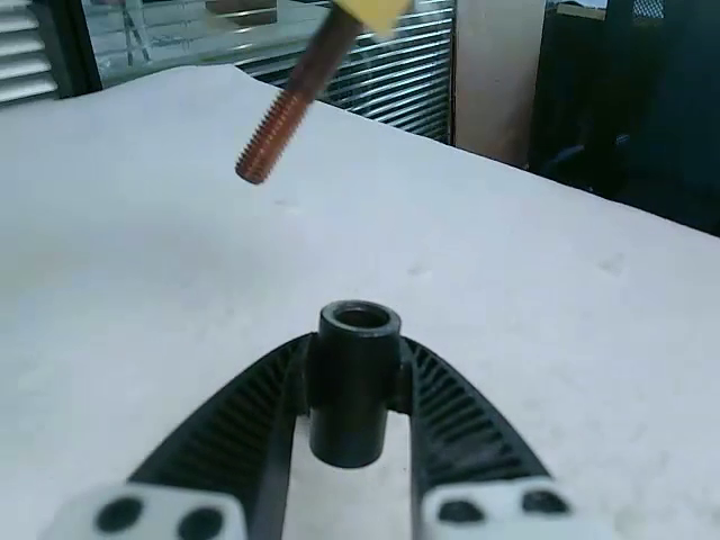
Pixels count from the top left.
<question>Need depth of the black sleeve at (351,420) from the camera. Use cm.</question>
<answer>about 12.5 cm</answer>
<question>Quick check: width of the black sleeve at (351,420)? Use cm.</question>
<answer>about 2.2 cm</answer>
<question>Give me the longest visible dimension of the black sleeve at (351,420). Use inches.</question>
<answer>about 1.7 in</answer>
